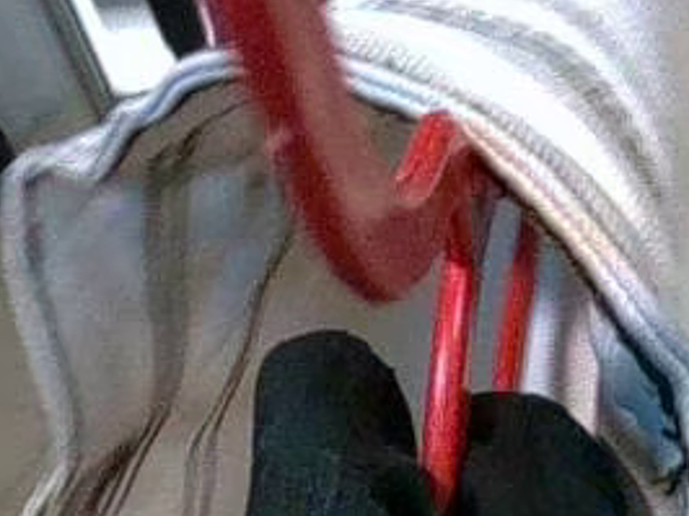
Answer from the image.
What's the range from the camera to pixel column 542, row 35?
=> Roughly 14.8 cm
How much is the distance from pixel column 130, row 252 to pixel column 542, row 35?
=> Roughly 6.4 cm
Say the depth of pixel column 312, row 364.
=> Roughly 8.6 cm
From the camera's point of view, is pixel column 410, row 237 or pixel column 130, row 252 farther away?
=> Pixel column 130, row 252
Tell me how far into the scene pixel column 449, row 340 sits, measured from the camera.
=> Roughly 9.1 cm
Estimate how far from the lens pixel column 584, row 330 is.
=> Roughly 11.9 cm
